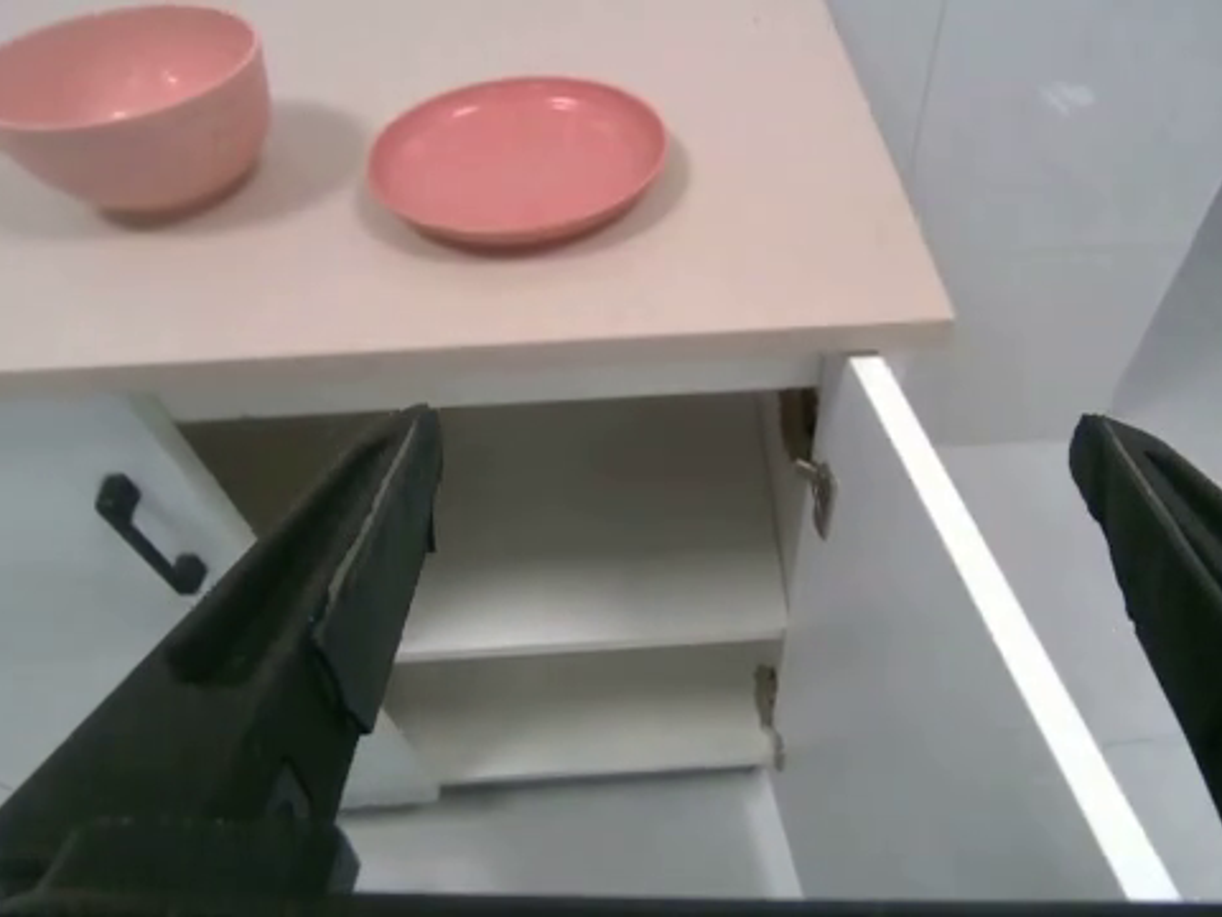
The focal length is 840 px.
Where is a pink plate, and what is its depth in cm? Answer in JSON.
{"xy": [520, 156], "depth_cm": 50.8}
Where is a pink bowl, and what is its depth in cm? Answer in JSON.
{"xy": [126, 75], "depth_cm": 49.7}
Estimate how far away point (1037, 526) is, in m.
1.201
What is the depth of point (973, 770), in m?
0.370
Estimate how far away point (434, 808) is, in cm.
100.4
